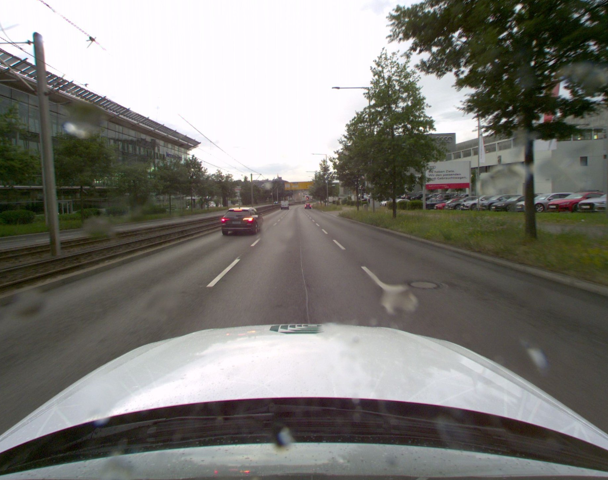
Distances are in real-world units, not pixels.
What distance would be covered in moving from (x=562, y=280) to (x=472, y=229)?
5488 millimetres

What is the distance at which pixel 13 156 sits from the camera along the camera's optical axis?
20747 millimetres

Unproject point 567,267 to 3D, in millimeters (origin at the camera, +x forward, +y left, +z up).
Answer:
(6563, -5133, -496)

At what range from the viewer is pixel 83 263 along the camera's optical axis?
335 inches

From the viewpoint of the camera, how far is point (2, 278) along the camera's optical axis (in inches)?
299

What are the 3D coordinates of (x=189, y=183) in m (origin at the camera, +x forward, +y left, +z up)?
(64.60, 23.73, 11.63)

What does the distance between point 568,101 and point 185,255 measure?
1106 cm

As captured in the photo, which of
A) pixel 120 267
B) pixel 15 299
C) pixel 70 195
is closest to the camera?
pixel 15 299

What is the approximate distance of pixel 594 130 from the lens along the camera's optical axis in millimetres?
8337

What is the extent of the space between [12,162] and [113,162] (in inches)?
556

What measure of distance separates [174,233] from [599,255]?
18.1m

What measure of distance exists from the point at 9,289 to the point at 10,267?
11.2ft

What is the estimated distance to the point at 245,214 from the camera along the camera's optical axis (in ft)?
49.9

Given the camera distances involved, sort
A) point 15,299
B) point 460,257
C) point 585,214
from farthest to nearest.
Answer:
point 585,214 > point 460,257 > point 15,299

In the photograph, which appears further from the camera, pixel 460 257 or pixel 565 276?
pixel 460 257

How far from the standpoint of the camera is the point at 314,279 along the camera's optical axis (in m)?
6.68

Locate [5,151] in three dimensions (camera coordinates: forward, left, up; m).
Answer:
(20.20, 20.09, 5.85)

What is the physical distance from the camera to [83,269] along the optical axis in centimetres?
810

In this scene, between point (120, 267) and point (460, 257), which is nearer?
point (120, 267)

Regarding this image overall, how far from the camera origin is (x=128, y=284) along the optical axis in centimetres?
626

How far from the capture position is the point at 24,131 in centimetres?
2172

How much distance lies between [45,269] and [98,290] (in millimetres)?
4131

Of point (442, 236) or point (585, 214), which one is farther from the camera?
point (585, 214)
